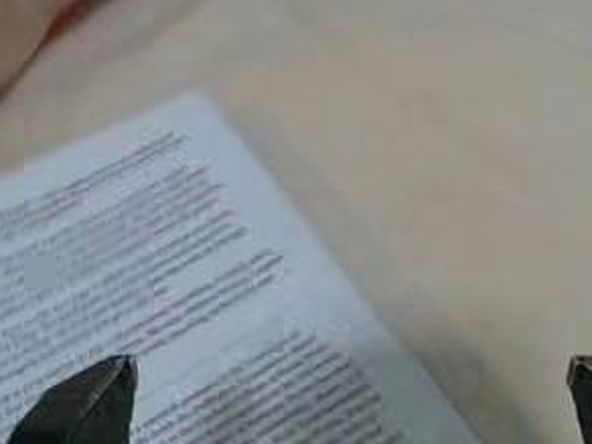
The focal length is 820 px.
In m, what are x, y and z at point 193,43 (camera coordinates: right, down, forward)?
(-0.033, -0.057, 0.270)

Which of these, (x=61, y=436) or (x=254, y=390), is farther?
(x=254, y=390)

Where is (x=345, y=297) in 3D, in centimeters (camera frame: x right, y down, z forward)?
(1.1, 1.8, 18.9)

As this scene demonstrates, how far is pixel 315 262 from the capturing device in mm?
198

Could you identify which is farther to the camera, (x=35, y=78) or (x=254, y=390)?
(x=35, y=78)

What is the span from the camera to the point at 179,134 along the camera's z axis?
0.241 meters

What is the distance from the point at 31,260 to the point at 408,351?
0.108 metres

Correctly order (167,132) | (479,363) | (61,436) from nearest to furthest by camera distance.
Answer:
1. (61,436)
2. (479,363)
3. (167,132)

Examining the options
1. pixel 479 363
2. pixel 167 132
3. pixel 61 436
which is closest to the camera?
pixel 61 436

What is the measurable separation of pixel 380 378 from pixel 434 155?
0.066 meters

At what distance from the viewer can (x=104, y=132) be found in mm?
253

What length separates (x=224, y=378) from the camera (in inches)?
7.15

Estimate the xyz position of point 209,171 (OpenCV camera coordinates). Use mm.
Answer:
(-24, -14, 227)

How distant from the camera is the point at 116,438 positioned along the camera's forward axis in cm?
9.7

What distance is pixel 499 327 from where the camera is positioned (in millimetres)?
174

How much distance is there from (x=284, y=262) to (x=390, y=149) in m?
0.044

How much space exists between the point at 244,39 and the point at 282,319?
0.361 feet

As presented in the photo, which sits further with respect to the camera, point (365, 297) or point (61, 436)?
point (365, 297)

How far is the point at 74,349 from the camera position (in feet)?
0.641

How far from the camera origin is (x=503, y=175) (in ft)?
0.671

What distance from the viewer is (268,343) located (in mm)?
186

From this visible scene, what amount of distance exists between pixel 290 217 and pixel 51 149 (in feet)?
0.300

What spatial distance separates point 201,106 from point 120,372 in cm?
15.4
